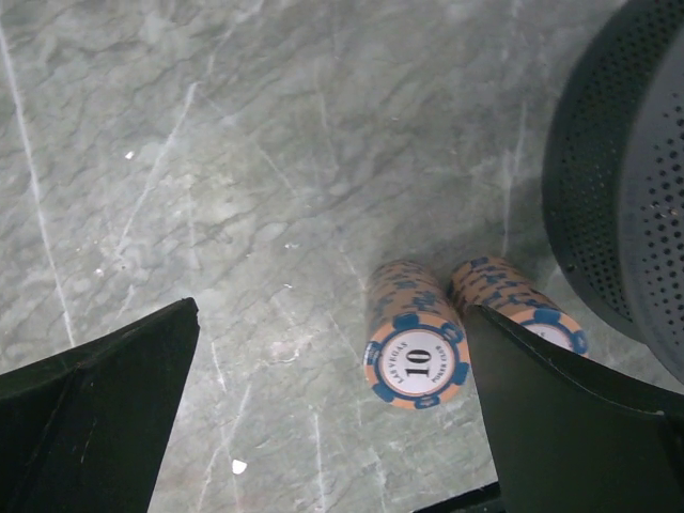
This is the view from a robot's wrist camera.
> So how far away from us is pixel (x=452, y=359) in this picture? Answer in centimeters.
Approx. 17.3 cm.
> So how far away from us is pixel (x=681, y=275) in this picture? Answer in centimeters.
Approx. 16.2 cm.
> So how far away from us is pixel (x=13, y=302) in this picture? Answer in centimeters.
Approx. 24.4 cm.
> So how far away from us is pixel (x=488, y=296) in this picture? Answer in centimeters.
Approx. 18.9 cm.
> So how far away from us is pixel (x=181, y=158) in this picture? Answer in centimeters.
Approx. 22.1 cm.
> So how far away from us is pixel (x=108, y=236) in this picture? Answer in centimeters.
Approx. 23.2 cm.
